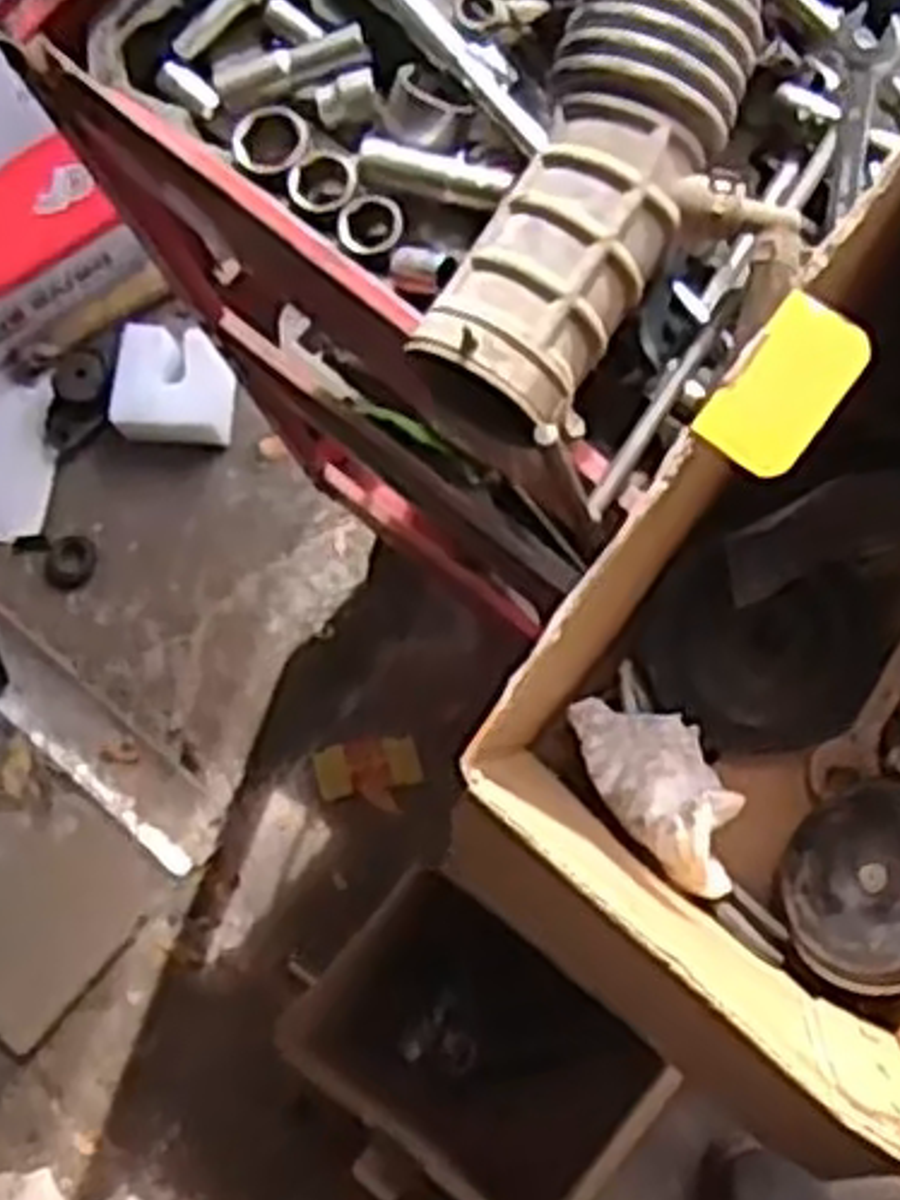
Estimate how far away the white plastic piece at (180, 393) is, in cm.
150.9
